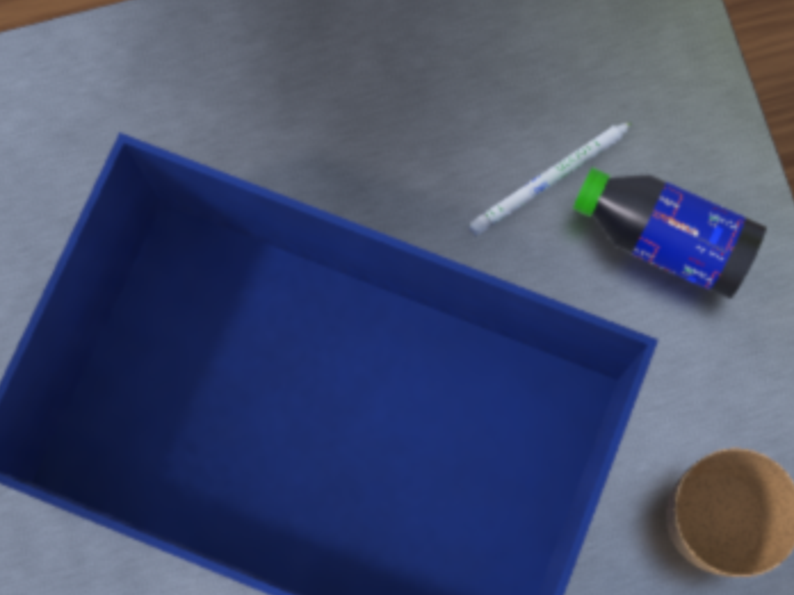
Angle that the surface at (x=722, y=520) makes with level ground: 0 degrees
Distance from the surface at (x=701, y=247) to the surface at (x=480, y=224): 14.5 cm
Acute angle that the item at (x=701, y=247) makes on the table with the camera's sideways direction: 26 degrees
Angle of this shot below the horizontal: 76 degrees
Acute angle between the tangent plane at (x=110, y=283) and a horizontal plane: 89 degrees
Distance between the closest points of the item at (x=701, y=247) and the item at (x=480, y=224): 1.6 cm
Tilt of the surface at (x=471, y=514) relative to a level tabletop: 0 degrees
